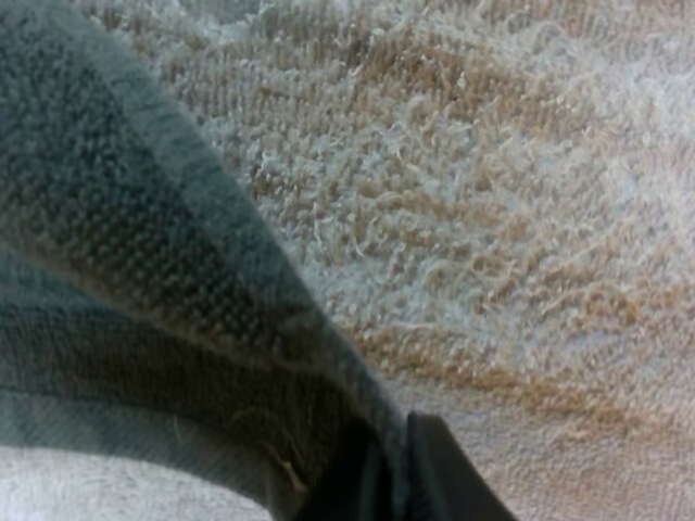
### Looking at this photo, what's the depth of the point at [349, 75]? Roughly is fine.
16 cm

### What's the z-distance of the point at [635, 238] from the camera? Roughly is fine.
17 cm

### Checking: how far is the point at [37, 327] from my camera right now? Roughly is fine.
15 cm

